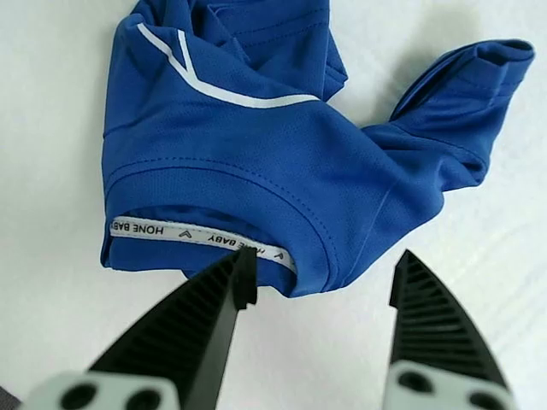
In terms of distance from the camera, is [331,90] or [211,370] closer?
[211,370]

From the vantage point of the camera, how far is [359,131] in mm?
167

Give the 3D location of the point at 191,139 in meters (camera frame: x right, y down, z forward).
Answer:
(-0.037, -0.030, 0.173)

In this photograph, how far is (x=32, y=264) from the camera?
235 mm

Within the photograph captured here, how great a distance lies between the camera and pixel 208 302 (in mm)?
105

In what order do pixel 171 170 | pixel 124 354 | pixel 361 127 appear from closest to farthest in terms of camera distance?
pixel 124 354, pixel 171 170, pixel 361 127

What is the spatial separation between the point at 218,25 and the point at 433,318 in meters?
0.158

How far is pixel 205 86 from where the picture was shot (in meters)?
0.171

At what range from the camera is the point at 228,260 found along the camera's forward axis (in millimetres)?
125

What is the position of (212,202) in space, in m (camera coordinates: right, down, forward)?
(-0.027, -0.002, 0.173)

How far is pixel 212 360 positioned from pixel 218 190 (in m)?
0.091

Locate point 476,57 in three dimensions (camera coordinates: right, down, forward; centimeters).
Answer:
(8.4, -6.2, 16.1)

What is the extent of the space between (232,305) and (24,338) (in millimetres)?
201

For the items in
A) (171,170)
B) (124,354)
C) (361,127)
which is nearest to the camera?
(124,354)

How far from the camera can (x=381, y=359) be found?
222mm

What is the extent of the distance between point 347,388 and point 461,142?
15.1cm

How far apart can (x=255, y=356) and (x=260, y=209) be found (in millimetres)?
104

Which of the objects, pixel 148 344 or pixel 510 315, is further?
pixel 510 315

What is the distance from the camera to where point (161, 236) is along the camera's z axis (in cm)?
17.5

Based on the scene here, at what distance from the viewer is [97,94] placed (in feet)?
0.699

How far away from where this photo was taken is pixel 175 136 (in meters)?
0.173

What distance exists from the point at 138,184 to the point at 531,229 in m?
0.197
